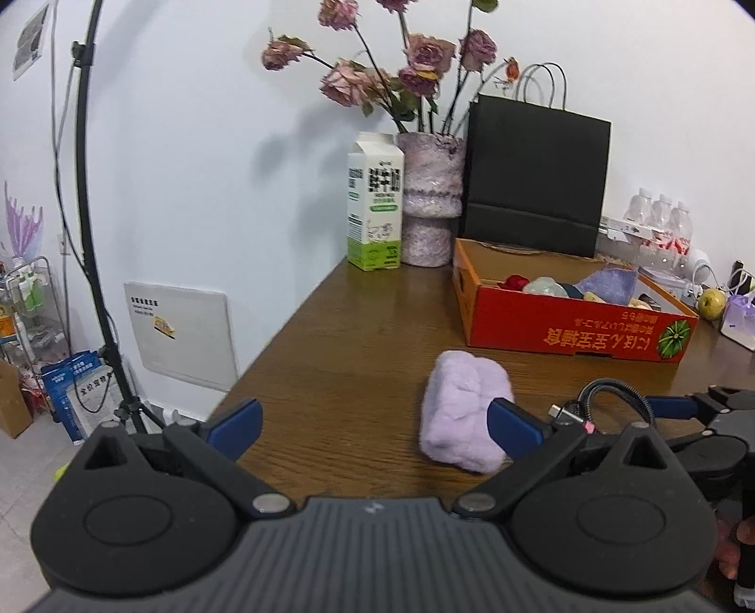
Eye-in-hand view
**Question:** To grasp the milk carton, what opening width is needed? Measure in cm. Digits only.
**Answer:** 9.2

